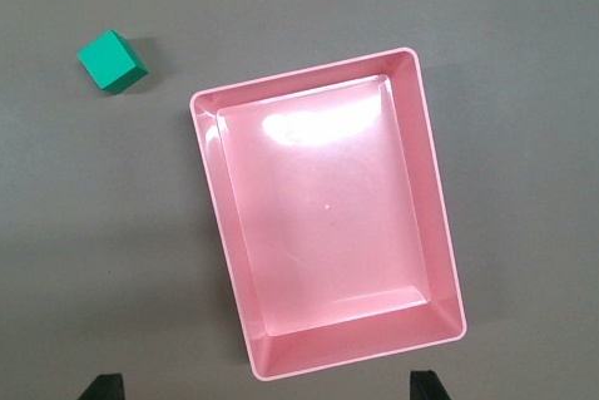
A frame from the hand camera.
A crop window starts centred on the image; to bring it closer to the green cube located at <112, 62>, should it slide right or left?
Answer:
left
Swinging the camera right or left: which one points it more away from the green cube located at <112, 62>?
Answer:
right
